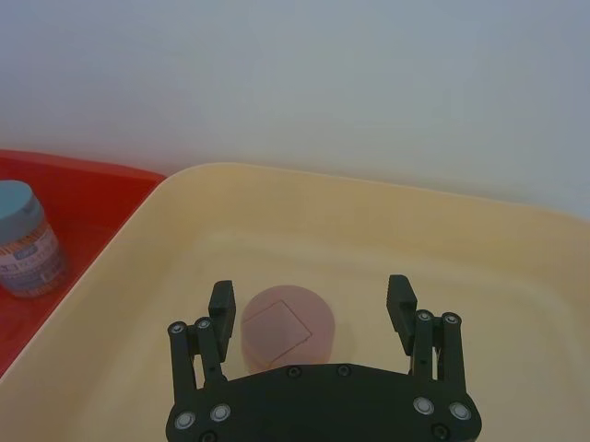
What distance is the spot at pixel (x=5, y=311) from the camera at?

About 10.9 inches

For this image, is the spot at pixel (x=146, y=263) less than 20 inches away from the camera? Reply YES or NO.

YES

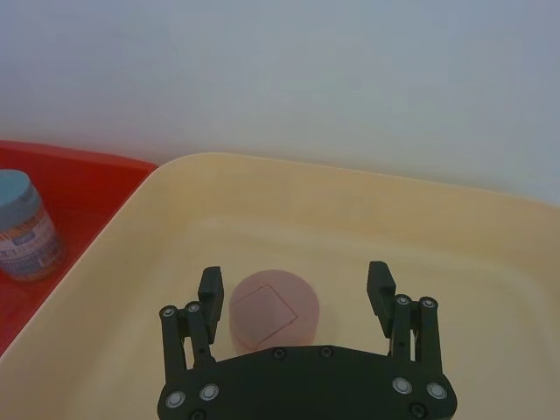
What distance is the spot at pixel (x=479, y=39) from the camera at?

About 8.5 inches

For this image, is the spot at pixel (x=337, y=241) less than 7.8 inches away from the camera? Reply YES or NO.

NO

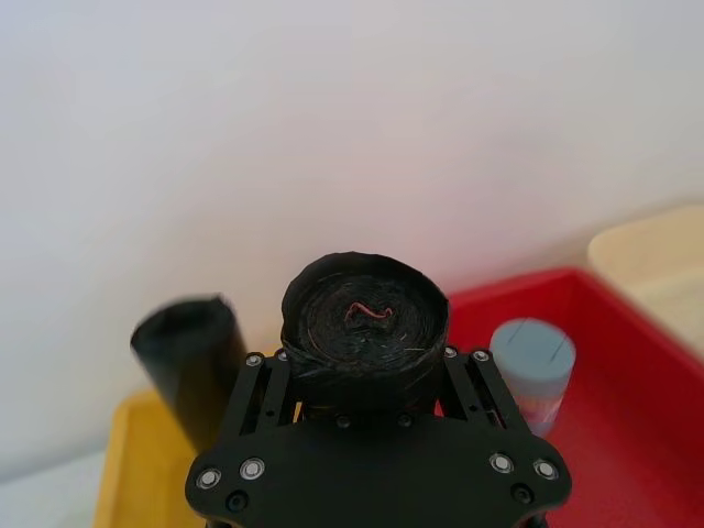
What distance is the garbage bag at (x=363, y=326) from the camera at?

About 5.2 inches

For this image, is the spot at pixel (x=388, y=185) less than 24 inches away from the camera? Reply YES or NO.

YES

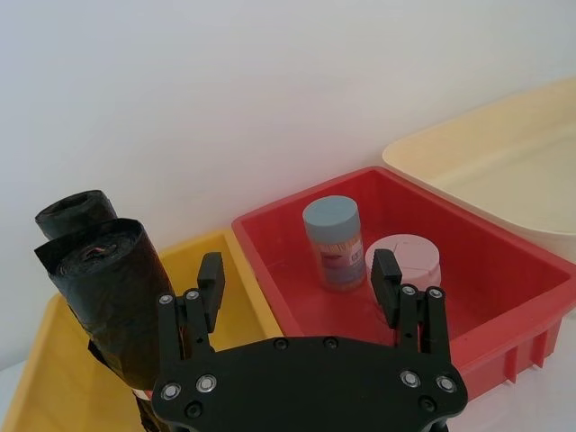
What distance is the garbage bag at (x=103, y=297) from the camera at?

About 6.6 inches

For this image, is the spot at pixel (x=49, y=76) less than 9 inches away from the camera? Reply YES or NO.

NO

